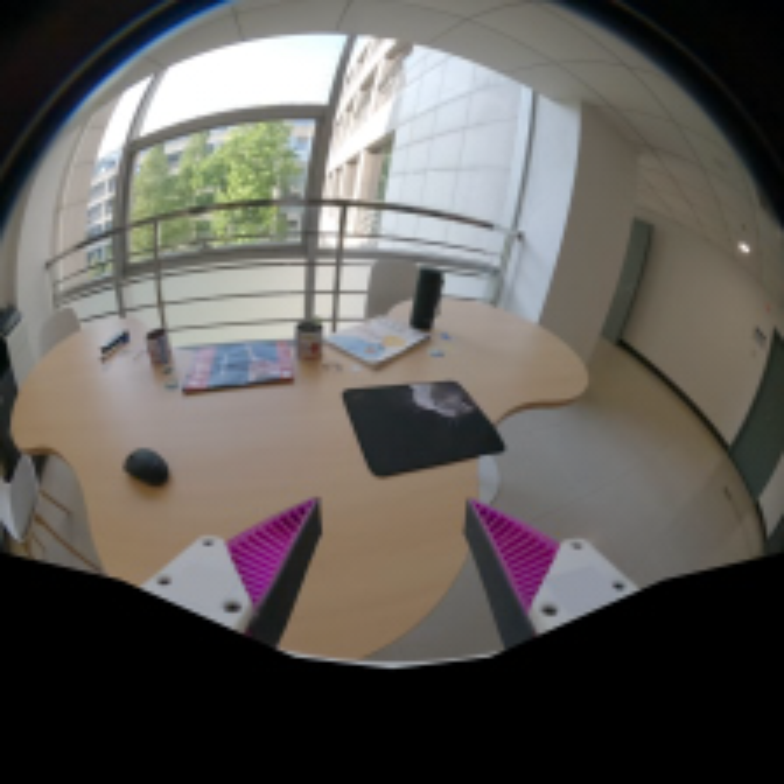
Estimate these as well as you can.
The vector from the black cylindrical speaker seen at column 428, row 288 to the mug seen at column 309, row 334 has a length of four hundred thirty-six millimetres.
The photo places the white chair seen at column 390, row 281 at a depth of one thousand six hundred twenty-six millimetres.
